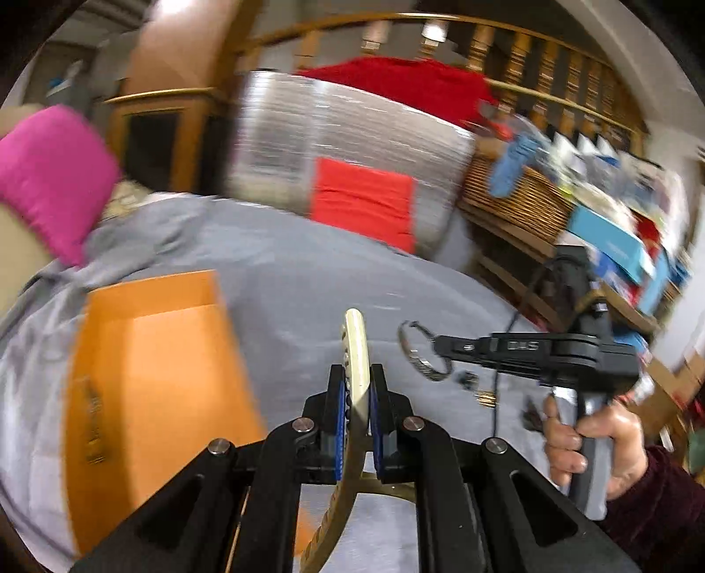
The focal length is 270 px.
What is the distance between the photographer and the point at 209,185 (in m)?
0.933

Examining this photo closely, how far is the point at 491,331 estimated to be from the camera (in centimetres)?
59.3

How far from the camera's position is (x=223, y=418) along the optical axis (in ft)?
0.794

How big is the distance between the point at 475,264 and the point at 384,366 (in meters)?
1.100

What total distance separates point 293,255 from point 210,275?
0.313m

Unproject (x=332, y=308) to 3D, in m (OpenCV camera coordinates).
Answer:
(-0.036, 0.011, 0.504)

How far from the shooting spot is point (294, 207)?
106.8 centimetres

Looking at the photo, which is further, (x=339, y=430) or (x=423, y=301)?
(x=423, y=301)

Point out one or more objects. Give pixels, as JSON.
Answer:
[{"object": "hoop", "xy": [421, 357]}, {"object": "cream-coloured curved bangle", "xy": [356, 348]}]

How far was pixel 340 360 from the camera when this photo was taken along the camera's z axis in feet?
1.289

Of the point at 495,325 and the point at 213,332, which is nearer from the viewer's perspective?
the point at 213,332

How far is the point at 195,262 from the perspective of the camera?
53.8cm

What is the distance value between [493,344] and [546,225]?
875mm

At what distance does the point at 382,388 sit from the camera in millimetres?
98

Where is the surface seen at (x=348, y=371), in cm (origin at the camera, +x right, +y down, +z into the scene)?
(-0.1, 2.8, 11.0)

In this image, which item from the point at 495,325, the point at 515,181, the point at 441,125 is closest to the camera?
the point at 495,325

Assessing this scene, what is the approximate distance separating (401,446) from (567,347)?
5.19 inches

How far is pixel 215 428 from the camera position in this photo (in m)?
0.230
